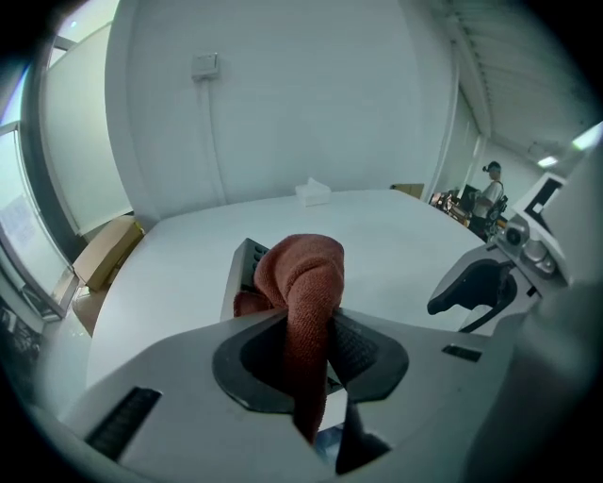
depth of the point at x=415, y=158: 84.3 centimeters
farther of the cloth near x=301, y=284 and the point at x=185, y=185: The point at x=185, y=185
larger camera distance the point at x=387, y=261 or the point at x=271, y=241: The point at x=271, y=241
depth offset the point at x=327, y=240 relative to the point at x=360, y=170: -58.8 centimeters
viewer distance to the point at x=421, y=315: 17.8 centimeters
